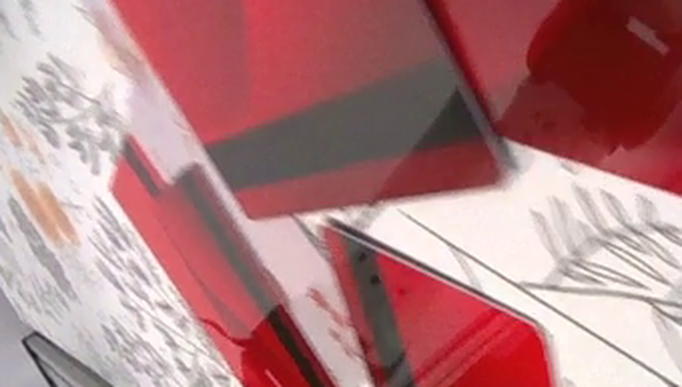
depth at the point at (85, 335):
19.4 inches
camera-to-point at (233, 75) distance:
6.1 inches
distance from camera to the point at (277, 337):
8.3 inches
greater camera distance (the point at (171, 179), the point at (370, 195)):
the point at (171, 179)
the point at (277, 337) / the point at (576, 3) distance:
5.7 inches
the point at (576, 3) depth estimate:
3.2 inches
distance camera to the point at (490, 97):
3.9 inches
